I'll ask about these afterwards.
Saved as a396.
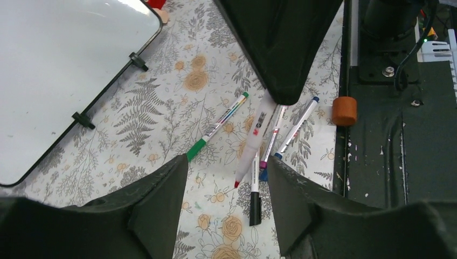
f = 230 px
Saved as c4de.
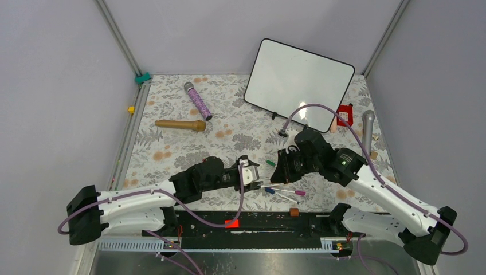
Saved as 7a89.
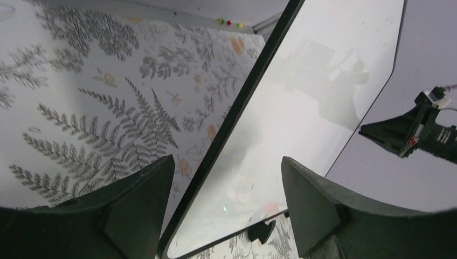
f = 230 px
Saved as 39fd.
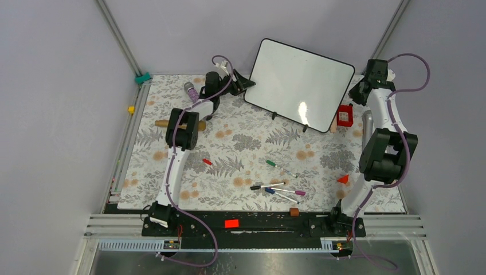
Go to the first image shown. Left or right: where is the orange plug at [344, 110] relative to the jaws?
right

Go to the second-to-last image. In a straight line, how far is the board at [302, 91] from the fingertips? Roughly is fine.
8cm

